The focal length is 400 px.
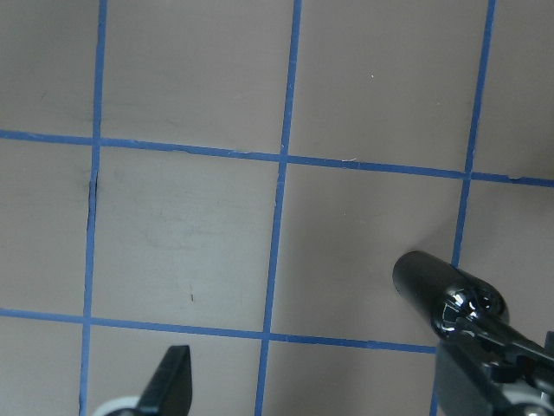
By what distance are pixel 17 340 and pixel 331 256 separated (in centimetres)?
43.8

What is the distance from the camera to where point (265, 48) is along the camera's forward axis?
19.77 inches

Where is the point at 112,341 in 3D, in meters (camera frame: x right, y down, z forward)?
(-0.226, 0.181, 0.539)

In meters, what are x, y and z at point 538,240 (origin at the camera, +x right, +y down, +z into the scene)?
(0.342, 0.044, 0.530)

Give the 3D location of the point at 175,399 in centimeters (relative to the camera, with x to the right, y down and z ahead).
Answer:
(-3.3, 6.0, 12.4)

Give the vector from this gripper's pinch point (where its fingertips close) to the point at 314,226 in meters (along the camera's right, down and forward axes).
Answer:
(0.032, -0.033, 0.365)

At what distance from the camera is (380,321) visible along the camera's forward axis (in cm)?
53.9

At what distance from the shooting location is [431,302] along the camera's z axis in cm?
39.5

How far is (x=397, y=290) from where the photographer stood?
1.710 feet

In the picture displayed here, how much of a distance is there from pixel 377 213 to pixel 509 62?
25.2 centimetres

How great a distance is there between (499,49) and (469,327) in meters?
0.358

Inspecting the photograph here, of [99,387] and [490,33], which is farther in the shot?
[99,387]

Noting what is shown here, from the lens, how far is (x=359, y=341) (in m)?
0.542

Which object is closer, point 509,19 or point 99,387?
point 509,19

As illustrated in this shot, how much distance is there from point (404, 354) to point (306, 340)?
5.31 inches

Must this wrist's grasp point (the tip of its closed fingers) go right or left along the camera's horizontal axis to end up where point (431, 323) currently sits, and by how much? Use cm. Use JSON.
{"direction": "right", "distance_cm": 13.4}

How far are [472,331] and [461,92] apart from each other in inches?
12.14

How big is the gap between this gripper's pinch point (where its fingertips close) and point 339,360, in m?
0.417

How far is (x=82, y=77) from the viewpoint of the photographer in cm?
50.3

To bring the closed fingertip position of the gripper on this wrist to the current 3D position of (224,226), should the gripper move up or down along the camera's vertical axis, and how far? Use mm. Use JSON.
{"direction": "up", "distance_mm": 33}

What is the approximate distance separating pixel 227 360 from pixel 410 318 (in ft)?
0.835

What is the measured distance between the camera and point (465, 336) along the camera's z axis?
1.146 feet

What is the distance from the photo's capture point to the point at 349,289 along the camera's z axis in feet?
1.754

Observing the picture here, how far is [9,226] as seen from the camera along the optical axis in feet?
1.712
